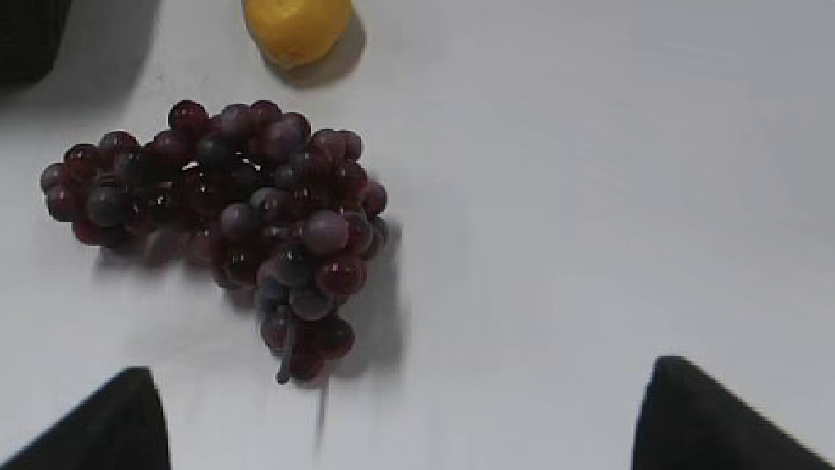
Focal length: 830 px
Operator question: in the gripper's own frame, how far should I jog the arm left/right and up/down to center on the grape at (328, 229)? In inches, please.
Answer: 1.1 to the left, 1.9 down
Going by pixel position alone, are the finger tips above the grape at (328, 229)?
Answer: no
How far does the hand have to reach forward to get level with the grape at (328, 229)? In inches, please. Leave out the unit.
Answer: 7.8
